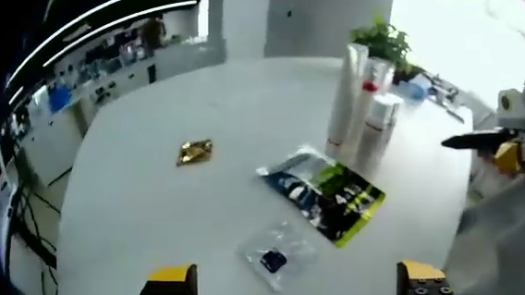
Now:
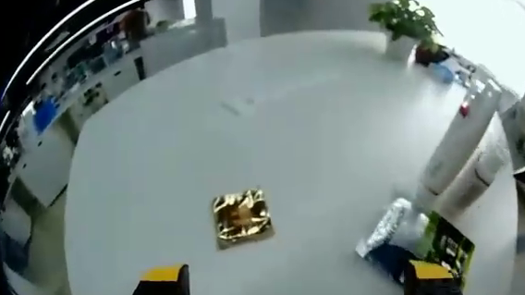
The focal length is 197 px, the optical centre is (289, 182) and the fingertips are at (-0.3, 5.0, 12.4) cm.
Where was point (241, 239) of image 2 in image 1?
[191, 161]
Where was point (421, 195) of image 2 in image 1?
[327, 150]
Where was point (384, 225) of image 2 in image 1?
[286, 161]
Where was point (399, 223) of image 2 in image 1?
[299, 162]
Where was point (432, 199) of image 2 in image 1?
[333, 150]
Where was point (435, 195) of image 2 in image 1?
[336, 146]
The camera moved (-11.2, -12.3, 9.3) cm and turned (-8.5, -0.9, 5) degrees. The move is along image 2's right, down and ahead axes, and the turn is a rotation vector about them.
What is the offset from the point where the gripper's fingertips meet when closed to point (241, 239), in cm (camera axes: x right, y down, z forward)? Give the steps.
In image 1: (191, 161)
Lens distortion: small
Corrected for the turn = (191, 161) rotated by (8.5, 0.9, -5) degrees = (190, 140)
Parallax in y = 140 − 239 = -99 px
Pixels from centre = 140 − 182 = -42 px
Depth = (focal length × move down − pixels from centre × move ahead) / parallax = (197 × (-12.3) − (-42) × 9.3) / (-99) = (-2423.1 − (-390.6)) / (-99) = -2032.5 / (-99) = 20.5 cm
Right of the camera ≈ -5.3 cm
Down from the camera ≈ 6.2 cm
Offset = (right, down, depth) − fingertips = (-5.3, 6.2, 20.5) − (-0.3, 5.0, 12.4) = (-5.0, 1.2, 8.1) cm
Between the fingers? no
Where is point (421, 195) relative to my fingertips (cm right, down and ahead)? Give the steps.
In image 1: (327, 150)
Lens distortion: too large to triangulate
Estimated depth ≈ 21.4 cm
Right of the camera ≈ 17.0 cm
Down from the camera ≈ 1.7 cm
Offset = (right, down, depth) − fingertips = (17.0, 1.7, 21.4) − (-0.3, 5.0, 12.4) = (17.3, -3.3, 9.0) cm
Between the fingers? no
